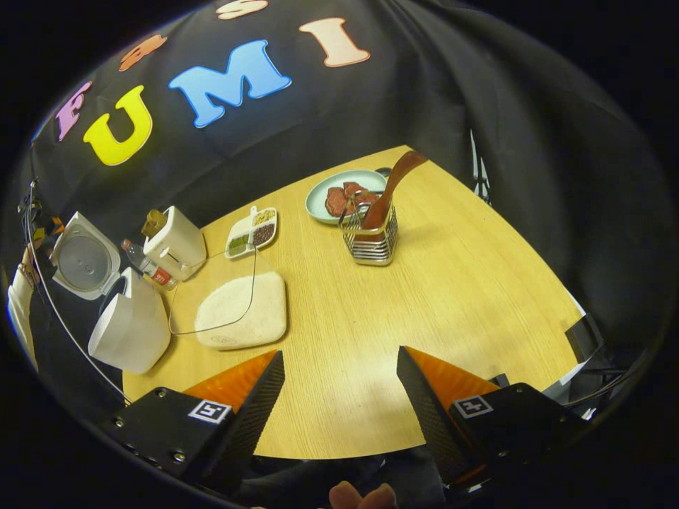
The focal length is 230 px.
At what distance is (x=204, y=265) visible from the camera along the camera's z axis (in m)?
0.394

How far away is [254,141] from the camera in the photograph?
62.6cm

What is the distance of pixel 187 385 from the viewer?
31.9cm

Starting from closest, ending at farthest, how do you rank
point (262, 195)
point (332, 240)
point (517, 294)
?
point (517, 294)
point (332, 240)
point (262, 195)

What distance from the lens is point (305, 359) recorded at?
30.5 centimetres

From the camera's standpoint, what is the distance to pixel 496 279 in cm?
28.1

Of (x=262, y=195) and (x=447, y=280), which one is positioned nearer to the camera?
(x=447, y=280)

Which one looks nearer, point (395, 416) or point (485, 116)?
point (395, 416)

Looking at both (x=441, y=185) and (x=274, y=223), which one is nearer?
(x=441, y=185)

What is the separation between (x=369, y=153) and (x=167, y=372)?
983 mm

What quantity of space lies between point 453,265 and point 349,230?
176mm

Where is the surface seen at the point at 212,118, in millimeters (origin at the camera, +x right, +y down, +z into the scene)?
(-407, -504, 514)

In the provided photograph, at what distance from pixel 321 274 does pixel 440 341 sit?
240mm

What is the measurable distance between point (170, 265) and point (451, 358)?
2.167ft

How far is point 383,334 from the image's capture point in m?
0.295

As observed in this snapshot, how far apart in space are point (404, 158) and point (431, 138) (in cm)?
58.8

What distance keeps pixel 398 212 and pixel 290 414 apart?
1.497ft

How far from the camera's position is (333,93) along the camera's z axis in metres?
0.556

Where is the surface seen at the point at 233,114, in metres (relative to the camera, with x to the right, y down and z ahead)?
(-0.339, -0.516, 0.531)

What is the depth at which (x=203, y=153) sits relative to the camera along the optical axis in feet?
1.928

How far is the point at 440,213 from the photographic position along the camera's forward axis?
1.325 ft

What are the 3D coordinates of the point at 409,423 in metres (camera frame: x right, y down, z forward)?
(0.089, 0.240, 0.196)

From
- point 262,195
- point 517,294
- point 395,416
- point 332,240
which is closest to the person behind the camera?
point 395,416
